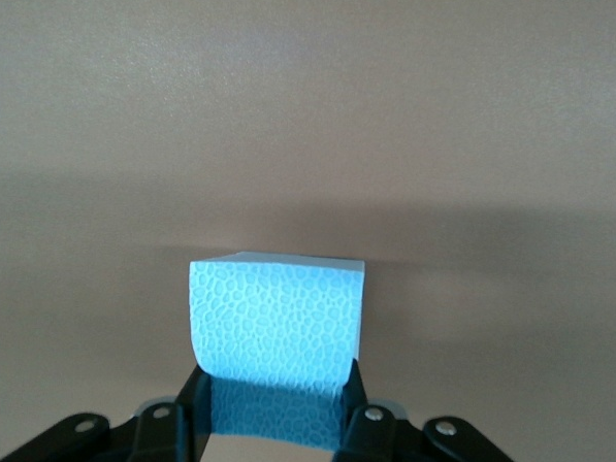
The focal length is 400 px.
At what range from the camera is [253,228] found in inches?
7.53

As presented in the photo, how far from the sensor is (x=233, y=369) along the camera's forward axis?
0.14 m

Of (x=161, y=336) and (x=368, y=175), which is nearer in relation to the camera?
(x=368, y=175)

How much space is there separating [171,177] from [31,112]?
2.85 inches

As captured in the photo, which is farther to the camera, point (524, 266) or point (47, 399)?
point (47, 399)

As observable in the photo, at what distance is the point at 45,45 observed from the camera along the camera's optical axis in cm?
18.0

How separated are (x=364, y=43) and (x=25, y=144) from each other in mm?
166

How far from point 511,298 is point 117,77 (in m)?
0.21

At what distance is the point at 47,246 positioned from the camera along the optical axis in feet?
0.65

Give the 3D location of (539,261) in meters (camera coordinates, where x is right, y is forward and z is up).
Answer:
(0.109, 0.187, -0.014)

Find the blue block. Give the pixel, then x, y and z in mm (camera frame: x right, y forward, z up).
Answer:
[278, 325], at (-10, 137, -32)

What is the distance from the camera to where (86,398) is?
0.22 metres

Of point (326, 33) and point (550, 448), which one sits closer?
point (326, 33)

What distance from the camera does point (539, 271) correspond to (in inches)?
7.38

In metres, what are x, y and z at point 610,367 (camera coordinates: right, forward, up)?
(0.149, 0.195, -0.068)

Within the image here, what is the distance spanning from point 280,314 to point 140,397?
128 mm

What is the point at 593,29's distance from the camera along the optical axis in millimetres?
166

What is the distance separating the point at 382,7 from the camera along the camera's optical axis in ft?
0.56
